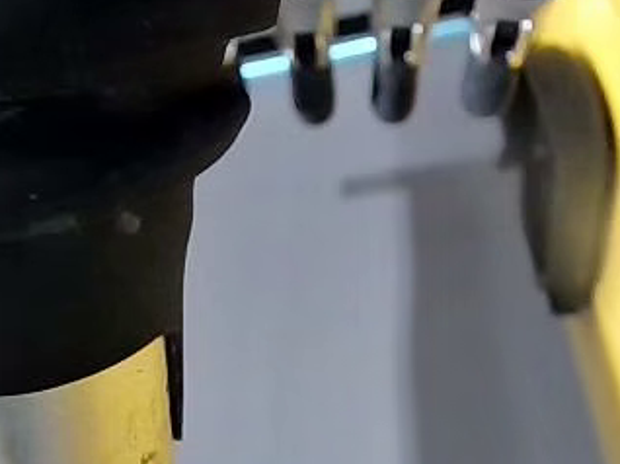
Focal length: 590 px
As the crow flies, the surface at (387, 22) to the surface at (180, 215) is 0.115m.
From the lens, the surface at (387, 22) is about 0.161m away.
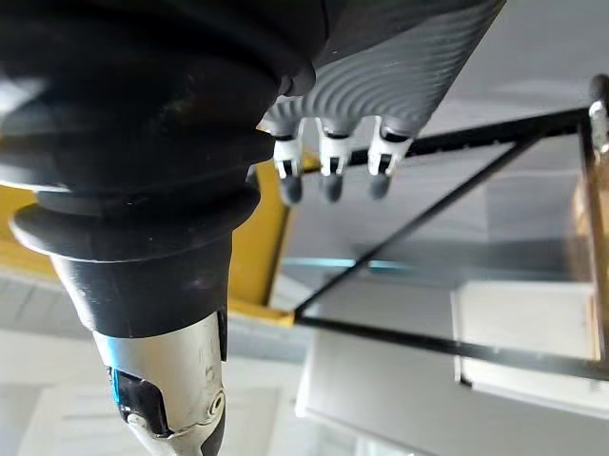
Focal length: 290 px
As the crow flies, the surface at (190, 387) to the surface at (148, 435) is 0.016m.
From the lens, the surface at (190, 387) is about 0.080m away.
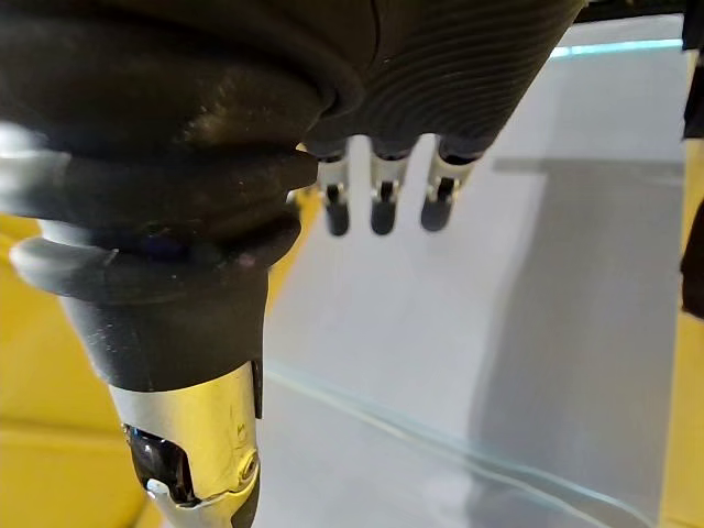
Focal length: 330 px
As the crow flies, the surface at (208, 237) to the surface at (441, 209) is 0.128m.
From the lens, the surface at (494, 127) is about 0.095m away.
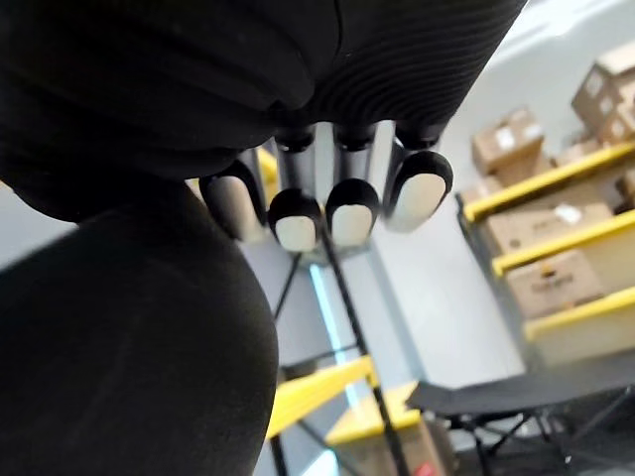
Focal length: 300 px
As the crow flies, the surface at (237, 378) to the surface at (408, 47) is 0.083m.
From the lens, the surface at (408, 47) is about 0.062m away.
